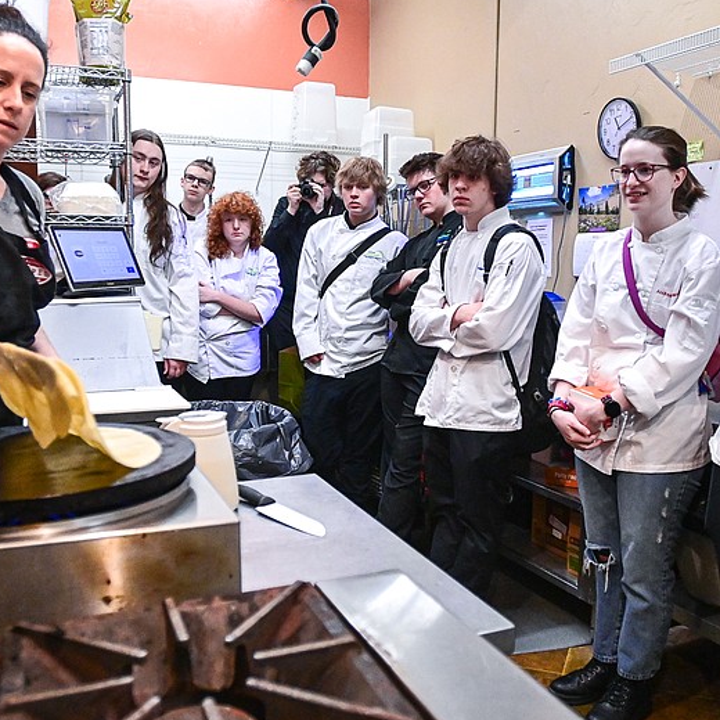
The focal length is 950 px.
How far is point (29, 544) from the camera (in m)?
0.963
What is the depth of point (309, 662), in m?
0.913
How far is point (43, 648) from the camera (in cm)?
91.4
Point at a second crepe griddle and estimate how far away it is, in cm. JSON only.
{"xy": [10, 478], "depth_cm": 105.5}
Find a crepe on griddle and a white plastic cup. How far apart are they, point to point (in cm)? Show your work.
Crepe on griddle: pixel (57, 402), depth ≈ 108.1 cm
White plastic cup: pixel (209, 449), depth ≈ 134.0 cm
Offset across the image ≈ 14.6 cm
Depth offset = 134.0 - 108.1 = 25.9 cm
Distance = √(offset across the image² + depth offset²) = √(14.6² + 25.9²) = 29.7 cm
